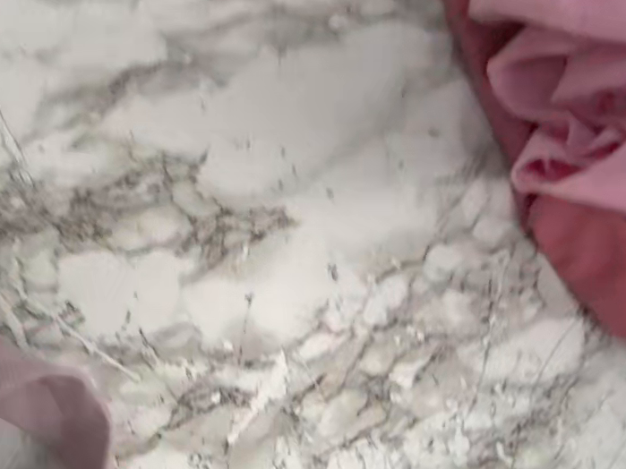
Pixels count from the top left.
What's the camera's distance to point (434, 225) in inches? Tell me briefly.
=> Estimated at 14.0 inches.
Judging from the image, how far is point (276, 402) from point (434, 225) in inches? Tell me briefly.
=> About 5.4 inches, straight-line.
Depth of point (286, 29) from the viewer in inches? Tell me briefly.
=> About 14.5 inches from the camera.
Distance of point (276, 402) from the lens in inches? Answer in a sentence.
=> Point (276, 402) sits about 10.6 inches away.
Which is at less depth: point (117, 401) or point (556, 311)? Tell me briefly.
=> Point (117, 401), I think.
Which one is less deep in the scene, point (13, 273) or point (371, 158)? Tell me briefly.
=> Going with point (13, 273).
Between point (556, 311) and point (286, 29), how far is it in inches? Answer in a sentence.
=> I'd say 8.0 inches.
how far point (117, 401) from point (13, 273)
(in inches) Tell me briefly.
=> Roughly 2.7 inches in a straight line.
